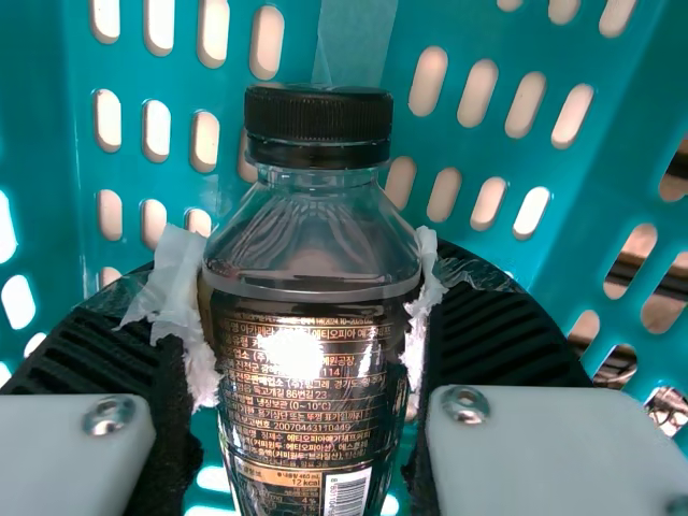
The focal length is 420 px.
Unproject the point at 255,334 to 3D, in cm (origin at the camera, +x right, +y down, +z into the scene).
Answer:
(-2.1, 2.0, 10.1)

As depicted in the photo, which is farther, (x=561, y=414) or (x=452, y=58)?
(x=452, y=58)

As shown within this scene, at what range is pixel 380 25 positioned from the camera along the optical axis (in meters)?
0.137

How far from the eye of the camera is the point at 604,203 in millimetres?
151

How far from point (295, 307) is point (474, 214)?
0.098 m

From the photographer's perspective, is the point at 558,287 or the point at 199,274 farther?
the point at 558,287

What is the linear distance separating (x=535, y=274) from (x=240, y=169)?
0.130 m

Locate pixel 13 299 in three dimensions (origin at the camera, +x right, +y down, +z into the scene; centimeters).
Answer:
(-11.9, 1.7, 15.0)

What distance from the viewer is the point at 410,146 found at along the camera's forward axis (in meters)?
0.155

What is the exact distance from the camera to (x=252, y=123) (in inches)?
4.03

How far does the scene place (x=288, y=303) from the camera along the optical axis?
0.098 meters

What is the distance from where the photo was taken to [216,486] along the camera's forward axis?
0.190 metres

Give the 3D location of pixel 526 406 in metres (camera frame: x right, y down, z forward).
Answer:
(0.029, 0.025, 0.067)

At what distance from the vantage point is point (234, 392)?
0.109m

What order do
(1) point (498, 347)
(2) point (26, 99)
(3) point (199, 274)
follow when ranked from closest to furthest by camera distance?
1. (1) point (498, 347)
2. (3) point (199, 274)
3. (2) point (26, 99)

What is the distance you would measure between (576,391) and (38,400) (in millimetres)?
90

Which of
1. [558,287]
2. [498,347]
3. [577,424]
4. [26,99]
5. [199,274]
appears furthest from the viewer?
[558,287]

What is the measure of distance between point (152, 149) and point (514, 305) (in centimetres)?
13.6

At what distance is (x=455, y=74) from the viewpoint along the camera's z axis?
0.144 metres

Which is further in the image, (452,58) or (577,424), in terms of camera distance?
(452,58)

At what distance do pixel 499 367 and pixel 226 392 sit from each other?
70 mm

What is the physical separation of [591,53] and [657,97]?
25 mm

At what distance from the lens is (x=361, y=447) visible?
4.52 inches
